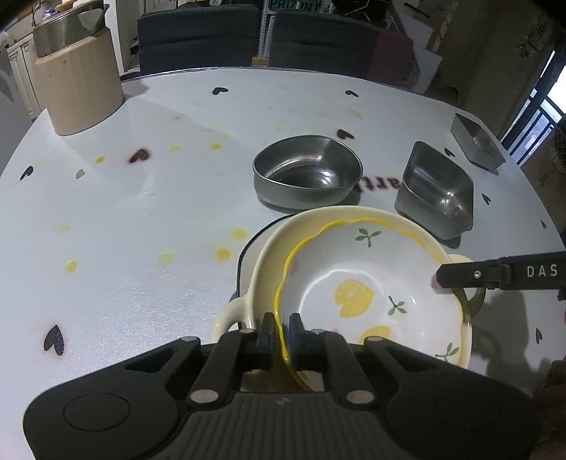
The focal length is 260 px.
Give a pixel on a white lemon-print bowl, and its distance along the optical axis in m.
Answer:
(354, 282), 0.195 m

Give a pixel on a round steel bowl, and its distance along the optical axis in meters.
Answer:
[307, 170], 0.286 meters

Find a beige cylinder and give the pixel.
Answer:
(81,81)

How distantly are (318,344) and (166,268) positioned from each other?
0.550 ft

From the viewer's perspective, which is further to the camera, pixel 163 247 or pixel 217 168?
pixel 217 168

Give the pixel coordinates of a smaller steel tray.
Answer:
(477, 142)

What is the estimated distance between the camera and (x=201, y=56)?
2.023 feet

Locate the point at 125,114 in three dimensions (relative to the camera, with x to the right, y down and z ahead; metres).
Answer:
(-0.246, -0.228, 0.315)

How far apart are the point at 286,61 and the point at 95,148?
696 millimetres

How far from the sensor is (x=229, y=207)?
0.843 ft

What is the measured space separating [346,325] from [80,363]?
0.727ft

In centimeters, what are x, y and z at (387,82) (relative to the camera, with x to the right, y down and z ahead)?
(79.8, -133.9, 156.5)

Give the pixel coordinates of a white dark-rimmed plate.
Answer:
(247, 254)

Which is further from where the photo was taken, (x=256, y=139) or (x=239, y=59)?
(x=239, y=59)

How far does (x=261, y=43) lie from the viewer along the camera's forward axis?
0.625 metres

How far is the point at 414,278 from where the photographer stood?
0.195 metres

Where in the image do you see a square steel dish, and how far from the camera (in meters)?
(439, 184), 0.332 meters

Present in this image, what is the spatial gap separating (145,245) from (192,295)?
0.071 m

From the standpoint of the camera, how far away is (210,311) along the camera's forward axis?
20.7cm

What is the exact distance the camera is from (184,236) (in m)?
0.234

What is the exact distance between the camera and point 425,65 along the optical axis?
1.557 m

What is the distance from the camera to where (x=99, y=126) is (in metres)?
0.297

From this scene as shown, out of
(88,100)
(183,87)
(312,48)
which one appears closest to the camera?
(88,100)
